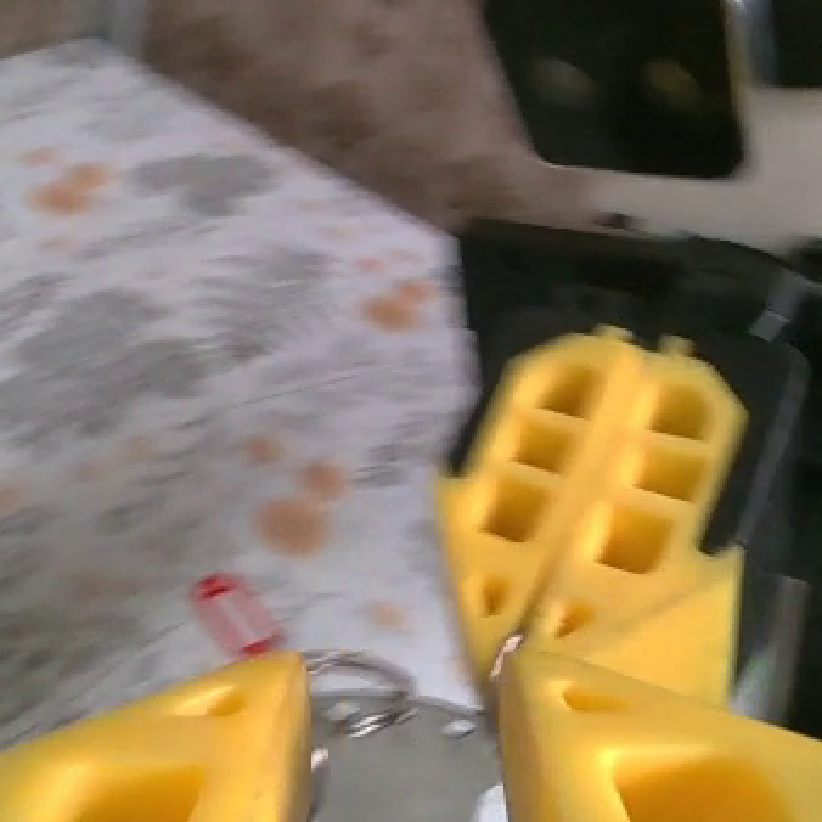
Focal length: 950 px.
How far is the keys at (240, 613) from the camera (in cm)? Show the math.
Physical size ≈ 2.8 cm
Edges: (210, 634), (260, 600)
Apparent size = √((260 − 210)² + (634 − 600)²) = 60 px
Depth = focal length × physical size / apparent size = 950 × 2.8 / 60 = 44.3 cm
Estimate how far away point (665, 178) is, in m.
0.174
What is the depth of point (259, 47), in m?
0.859
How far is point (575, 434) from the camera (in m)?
0.155
